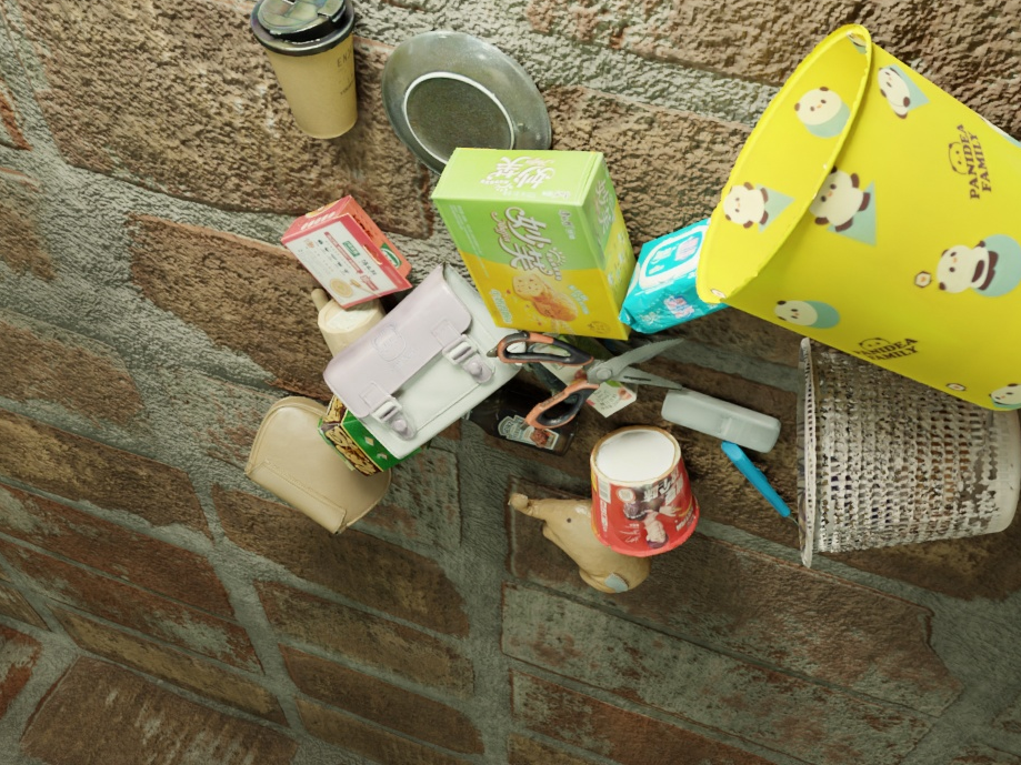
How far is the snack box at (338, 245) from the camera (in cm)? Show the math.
Edge pixels: (309, 212), (383, 296)
Real size across the view ~ 12.8 cm
Size in pixels = sqrt((383 - 309)**2 + (296 - 212)**2) = 112 px
Focal length ~ 1020 px
Distance from the camera = focal length * real size / size in pixels = 1020 * 12.8 / 112 = 116.6 cm
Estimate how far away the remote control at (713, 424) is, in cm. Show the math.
Edge pixels: (663, 400), (777, 439)
Real size across the view ~ 13.9 cm
Size in pixels = sqrt((777 - 663)**2 + (439 - 400)**2) = 120 px
Distance from the camera = focal length * real size / size in pixels = 1020 * 13.9 / 120 = 118.2 cm
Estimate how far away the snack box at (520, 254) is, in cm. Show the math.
Edge pixels: (453, 243), (631, 243)
Real size across the view ~ 17.7 cm
Size in pixels = 631 - 453 = 178 px
Distance from the camera = focal length * real size / size in pixels = 1020 * 17.7 / 178 = 101.4 cm
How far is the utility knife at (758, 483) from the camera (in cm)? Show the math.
Edge pixels: (725, 440), (792, 519)
Real size across the view ~ 12.7 cm
Size in pixels = sqrt((792 - 725)**2 + (519 - 440)**2) = 104 px
Distance from the camera = focal length * real size / size in pixels = 1020 * 12.7 / 104 = 124.6 cm
